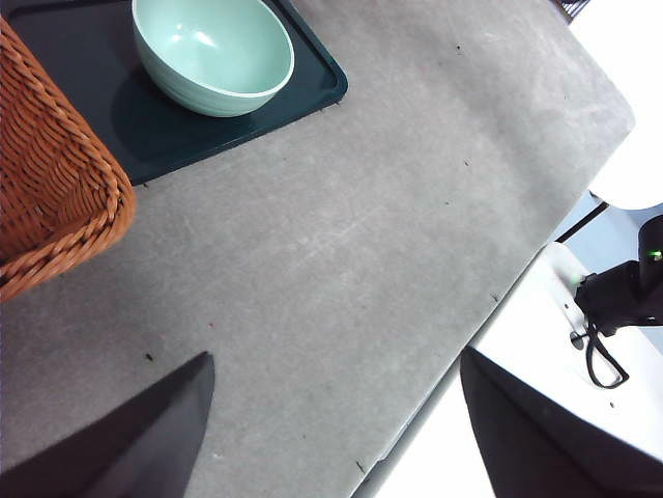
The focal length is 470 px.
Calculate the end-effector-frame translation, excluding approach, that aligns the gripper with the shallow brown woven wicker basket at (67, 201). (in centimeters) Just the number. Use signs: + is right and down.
(-15.8, -0.1)
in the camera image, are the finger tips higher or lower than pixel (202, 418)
higher
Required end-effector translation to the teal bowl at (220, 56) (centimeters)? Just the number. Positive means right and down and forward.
(-10.3, -8.4, +33.1)
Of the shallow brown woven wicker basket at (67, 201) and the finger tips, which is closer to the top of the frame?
the shallow brown woven wicker basket at (67, 201)
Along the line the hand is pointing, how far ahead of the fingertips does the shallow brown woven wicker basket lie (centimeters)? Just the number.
16.0
